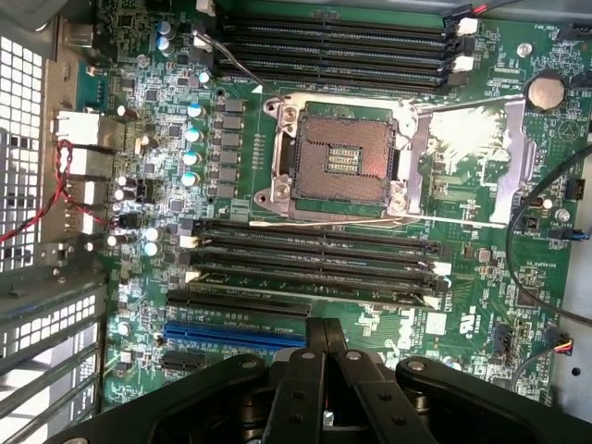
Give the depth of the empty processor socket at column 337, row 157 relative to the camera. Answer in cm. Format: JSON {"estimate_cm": 22.0}
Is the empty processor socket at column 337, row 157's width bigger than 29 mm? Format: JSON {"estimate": true}
